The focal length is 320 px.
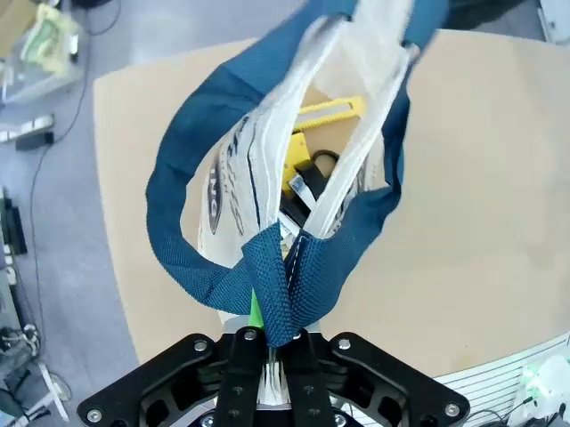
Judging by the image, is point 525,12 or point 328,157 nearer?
point 328,157

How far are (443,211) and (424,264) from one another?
8.6 cm

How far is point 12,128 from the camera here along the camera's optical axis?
1369 millimetres

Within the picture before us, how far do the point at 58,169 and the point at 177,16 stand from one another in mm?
995

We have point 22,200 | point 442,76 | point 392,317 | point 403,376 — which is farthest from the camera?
point 22,200

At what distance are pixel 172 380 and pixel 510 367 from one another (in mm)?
811

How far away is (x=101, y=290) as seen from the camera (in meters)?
1.476

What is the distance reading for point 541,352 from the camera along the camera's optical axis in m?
0.563

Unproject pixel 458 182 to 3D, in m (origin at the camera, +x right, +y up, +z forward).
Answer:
(0.263, 0.053, 0.438)

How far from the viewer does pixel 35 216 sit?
1.458 m

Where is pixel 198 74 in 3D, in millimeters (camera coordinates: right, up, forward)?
(-134, 222, 453)

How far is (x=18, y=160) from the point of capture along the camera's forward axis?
1.425m

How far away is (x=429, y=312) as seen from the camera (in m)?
0.470

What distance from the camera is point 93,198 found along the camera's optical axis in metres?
1.414

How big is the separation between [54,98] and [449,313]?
6.366 feet

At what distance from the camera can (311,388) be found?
8.4cm

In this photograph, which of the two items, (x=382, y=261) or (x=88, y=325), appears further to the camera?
(x=88, y=325)

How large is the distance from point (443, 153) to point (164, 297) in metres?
0.504

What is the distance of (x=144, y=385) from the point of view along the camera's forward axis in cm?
8.2

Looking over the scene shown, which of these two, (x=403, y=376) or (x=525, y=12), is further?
(x=525, y=12)

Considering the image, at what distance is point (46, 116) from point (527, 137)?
6.508ft

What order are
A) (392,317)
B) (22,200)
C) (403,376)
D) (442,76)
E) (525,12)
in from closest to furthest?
(403,376)
(442,76)
(392,317)
(525,12)
(22,200)

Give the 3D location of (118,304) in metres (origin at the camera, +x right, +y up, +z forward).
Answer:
(-0.864, -0.450, 1.481)
